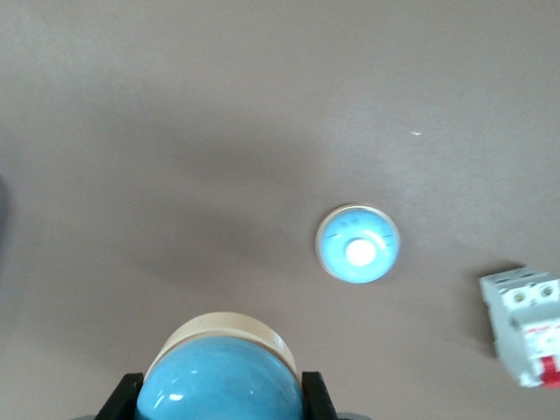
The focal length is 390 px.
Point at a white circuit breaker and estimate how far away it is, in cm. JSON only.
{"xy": [530, 325], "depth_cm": 25.6}
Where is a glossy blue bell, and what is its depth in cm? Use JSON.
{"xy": [220, 401], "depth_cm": 11.6}
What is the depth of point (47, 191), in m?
0.368
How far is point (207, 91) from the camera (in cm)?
32.3
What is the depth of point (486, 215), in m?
0.304
